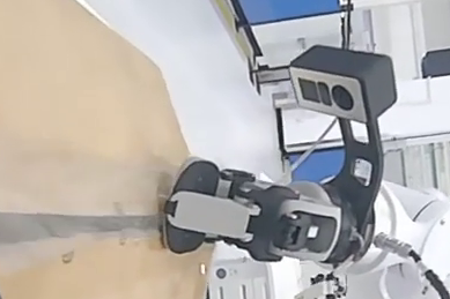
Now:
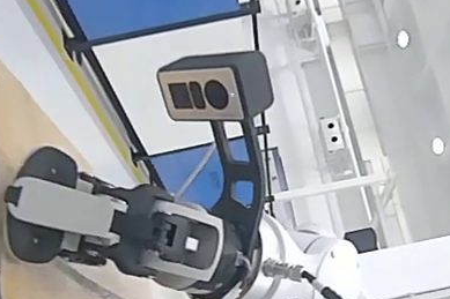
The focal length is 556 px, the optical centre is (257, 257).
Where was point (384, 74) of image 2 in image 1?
out of view
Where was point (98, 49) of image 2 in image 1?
out of view
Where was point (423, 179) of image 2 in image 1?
out of view
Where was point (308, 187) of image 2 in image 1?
out of view
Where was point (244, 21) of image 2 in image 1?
out of view
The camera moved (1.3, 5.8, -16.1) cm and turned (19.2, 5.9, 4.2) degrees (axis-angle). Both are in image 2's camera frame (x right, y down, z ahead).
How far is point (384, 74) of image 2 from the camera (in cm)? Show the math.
Match in image 1: out of view, so can't triangulate
Estimated depth ≈ 691.9 cm
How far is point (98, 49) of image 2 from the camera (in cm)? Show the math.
Match in image 1: out of view, so can't triangulate
Estimated depth ≈ 324.7 cm
